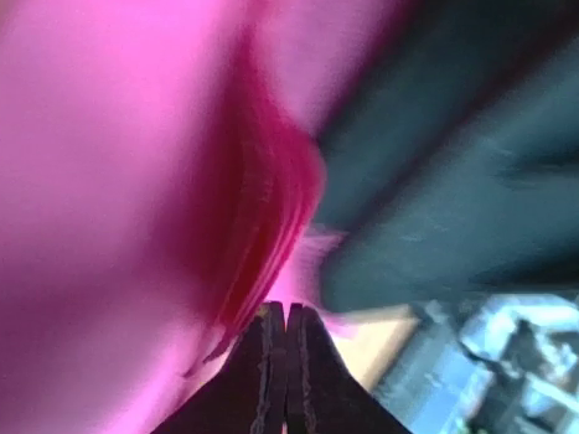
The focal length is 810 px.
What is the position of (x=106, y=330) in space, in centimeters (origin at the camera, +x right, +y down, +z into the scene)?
(-3.0, 1.9, 13.1)

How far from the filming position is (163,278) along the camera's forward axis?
0.463 feet

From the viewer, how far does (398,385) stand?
442 mm

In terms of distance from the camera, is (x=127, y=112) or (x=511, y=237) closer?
(x=127, y=112)

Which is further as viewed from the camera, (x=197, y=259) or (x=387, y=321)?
(x=387, y=321)

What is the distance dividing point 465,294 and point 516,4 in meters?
0.057

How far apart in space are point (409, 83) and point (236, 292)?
0.053 meters

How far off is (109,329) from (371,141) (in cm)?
6.4

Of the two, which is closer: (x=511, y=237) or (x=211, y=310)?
(x=511, y=237)

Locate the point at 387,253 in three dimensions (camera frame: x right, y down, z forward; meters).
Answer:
(0.017, 0.006, 0.137)

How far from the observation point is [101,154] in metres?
0.109

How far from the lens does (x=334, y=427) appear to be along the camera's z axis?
3.48 inches

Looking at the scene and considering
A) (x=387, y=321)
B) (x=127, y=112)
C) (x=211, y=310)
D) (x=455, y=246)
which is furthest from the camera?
(x=387, y=321)

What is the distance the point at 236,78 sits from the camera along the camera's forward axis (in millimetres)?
132

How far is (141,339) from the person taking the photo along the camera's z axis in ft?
0.471

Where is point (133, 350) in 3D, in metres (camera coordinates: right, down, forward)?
(-0.028, 0.024, 0.143)

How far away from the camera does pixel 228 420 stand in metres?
0.090

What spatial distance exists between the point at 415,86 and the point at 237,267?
5.0 centimetres

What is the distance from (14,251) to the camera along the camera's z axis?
102mm

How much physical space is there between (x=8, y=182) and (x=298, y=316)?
0.057 metres

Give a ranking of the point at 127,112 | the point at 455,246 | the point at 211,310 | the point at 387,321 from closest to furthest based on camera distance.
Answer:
the point at 127,112, the point at 455,246, the point at 211,310, the point at 387,321

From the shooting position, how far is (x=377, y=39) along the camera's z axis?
16.9cm

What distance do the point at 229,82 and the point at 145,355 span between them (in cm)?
5.3
